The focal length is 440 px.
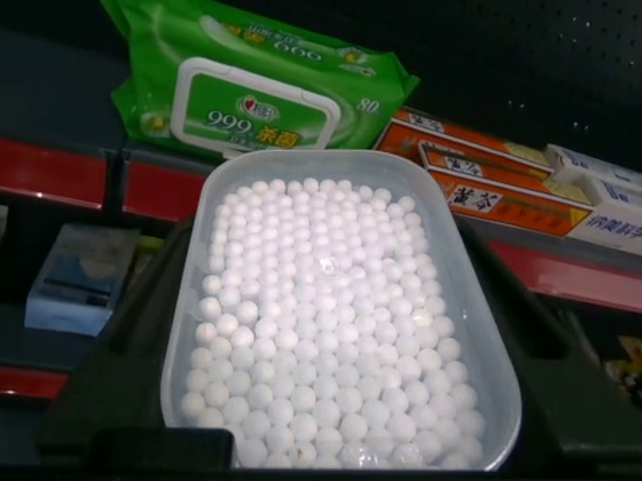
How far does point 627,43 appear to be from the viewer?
61.1cm

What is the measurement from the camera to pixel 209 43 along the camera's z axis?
0.274m

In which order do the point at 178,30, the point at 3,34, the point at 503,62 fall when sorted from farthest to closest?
the point at 503,62 > the point at 3,34 > the point at 178,30

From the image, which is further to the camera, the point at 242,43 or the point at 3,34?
the point at 3,34

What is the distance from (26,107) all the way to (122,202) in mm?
103

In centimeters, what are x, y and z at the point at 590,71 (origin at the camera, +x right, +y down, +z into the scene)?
(36.7, -23.2, 63.3)

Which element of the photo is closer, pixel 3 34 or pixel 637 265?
pixel 3 34

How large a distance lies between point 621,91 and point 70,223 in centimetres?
85.8

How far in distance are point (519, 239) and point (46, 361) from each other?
63.0 cm

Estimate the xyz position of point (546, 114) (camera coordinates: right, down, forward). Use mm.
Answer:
(328, -185, 672)

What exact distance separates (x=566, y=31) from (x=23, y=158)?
0.638 meters

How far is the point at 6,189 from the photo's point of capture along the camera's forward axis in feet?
1.004

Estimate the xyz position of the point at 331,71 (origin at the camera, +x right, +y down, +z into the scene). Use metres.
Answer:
(0.006, -0.116, 0.301)

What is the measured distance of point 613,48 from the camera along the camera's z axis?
2.016ft

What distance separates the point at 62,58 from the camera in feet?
1.238

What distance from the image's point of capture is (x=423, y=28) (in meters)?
0.566

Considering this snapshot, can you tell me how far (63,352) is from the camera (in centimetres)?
61.0

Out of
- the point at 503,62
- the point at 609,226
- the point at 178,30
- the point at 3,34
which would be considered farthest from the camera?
the point at 503,62

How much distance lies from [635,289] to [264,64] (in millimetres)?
449

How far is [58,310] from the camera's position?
2.001 feet

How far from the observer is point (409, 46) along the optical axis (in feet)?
1.904

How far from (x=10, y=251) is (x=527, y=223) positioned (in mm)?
735

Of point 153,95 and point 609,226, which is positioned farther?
point 609,226
